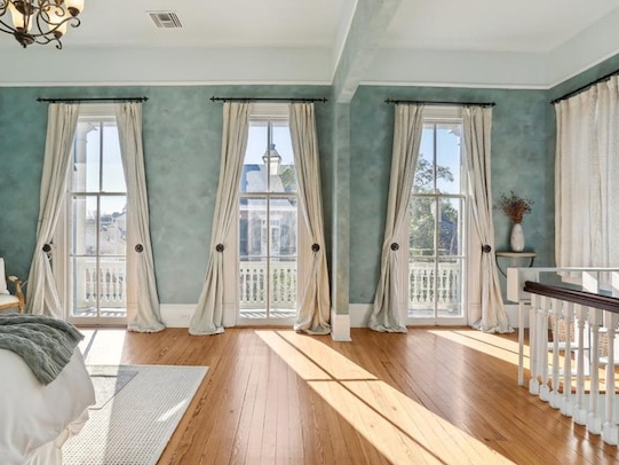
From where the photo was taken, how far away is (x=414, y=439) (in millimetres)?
2335

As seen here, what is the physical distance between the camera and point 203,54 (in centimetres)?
470

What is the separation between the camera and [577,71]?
15.0ft

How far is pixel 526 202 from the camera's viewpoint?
5.04 meters

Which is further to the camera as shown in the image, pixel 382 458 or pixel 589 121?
pixel 589 121

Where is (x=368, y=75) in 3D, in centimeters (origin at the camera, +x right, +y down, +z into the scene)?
(74, -198, 484)

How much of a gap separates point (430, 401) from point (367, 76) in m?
3.77

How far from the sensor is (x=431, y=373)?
3414 millimetres

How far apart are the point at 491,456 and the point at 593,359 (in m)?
0.96

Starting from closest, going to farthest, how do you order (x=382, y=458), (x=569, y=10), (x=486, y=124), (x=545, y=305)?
(x=382, y=458) → (x=545, y=305) → (x=569, y=10) → (x=486, y=124)

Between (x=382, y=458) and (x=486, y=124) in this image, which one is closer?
(x=382, y=458)

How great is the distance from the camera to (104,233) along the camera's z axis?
4.75m

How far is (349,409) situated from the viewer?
268 cm

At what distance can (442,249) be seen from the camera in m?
5.06

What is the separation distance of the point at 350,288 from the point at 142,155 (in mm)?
3110

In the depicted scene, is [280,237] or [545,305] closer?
[545,305]

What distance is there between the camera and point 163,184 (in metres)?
4.73

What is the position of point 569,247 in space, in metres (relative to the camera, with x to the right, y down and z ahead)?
(2.96, 0.18, 4.54)

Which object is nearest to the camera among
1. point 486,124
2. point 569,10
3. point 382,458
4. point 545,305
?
point 382,458

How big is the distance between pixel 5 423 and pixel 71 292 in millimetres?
3985

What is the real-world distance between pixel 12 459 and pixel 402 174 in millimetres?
4438

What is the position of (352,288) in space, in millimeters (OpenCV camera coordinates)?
(544, 707, 4888)

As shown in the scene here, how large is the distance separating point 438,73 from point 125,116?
399 cm
